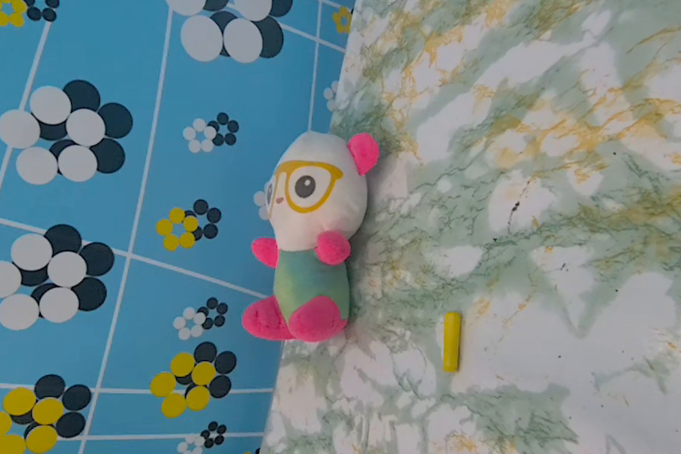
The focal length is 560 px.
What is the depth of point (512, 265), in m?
0.39
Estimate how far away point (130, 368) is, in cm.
63.7
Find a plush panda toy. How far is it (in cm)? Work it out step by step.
Location: (319, 179)
Edge pixels: (290, 338), (327, 134)
Size in pixels = sqrt((327 - 290)**2 + (338 - 134)**2) = 207 px
Real size ~ 18.3 cm
Distance = focal length * real size / size in pixels = 560 * 18.3 / 207 = 49.5 cm
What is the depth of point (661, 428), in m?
0.29
